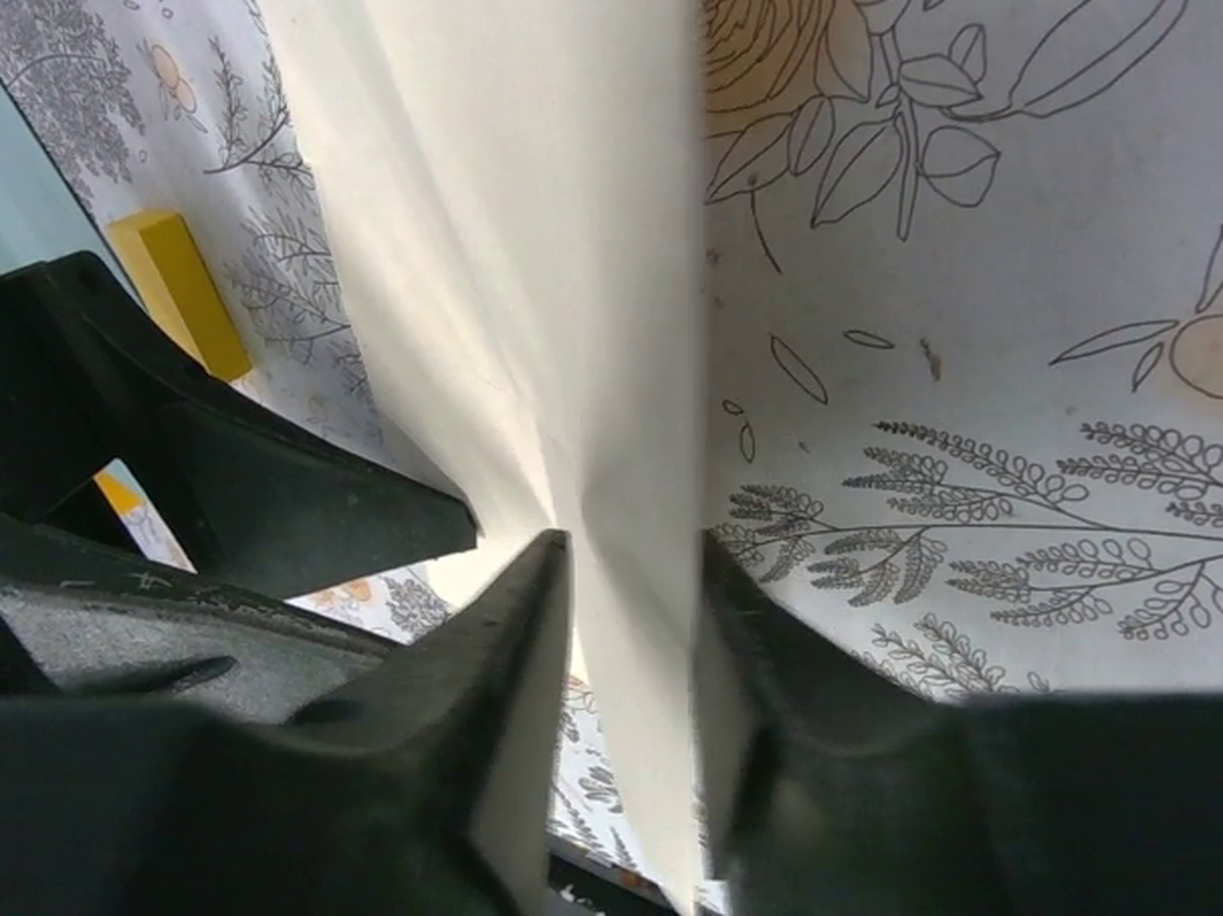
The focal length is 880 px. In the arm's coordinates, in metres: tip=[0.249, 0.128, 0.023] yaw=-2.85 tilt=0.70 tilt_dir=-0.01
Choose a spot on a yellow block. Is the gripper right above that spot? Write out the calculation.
Yellow block: at (152, 237)
Spot straight below the gripper: (694, 491)
Gap right in the picture ≈ -0.173 m
Gap up in the picture ≈ 0.004 m
Picture right, in the arm's axes = (cos(yaw), sin(yaw)) = (cos(-2.85), sin(-2.85)) = (-0.958, -0.287)
Picture up, in the arm's axes = (-sin(yaw), cos(yaw)) = (0.287, -0.958)
Move = gap right × picture right + gap up × picture up = -0.173 × (-0.958, -0.287) + 0.004 × (0.287, -0.958) = (0.167, 0.046) m
Goal = tip + move = (0.249, 0.128) + (0.167, 0.046) = (0.416, 0.174) m
Distance to move = √(0.167² + 0.046²) = 0.173 m
Lined up (within 0.02 m)? 0.173 ≥ 0.02, so no
